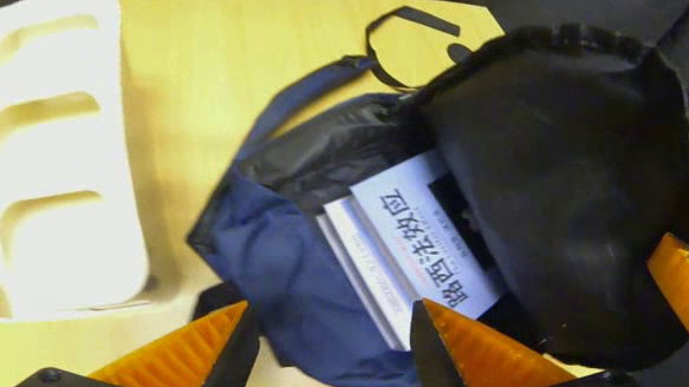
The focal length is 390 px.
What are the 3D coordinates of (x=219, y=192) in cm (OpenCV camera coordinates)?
(-10.6, 0.1, 30.7)

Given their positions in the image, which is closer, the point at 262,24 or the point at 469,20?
the point at 262,24

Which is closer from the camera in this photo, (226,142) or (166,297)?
(166,297)

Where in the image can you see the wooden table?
[199,71]

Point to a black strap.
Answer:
[440,25]

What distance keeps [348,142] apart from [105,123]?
19.7 cm

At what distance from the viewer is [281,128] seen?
0.37 meters

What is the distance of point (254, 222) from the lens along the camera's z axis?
0.984 ft

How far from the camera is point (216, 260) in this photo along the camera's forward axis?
28.9cm

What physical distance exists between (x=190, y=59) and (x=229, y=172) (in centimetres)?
19.7

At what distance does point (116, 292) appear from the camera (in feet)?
0.56

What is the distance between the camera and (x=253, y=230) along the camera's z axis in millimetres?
296

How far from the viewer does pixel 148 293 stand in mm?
289

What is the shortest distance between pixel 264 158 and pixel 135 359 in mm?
235

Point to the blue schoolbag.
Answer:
[283, 288]

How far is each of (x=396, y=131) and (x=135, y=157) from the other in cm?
25.5

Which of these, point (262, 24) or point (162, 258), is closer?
point (162, 258)

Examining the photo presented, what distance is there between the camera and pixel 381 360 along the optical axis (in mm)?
280

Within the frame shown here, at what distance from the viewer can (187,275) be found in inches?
11.96

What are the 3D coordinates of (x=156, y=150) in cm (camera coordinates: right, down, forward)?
(-18.9, -4.5, 34.1)
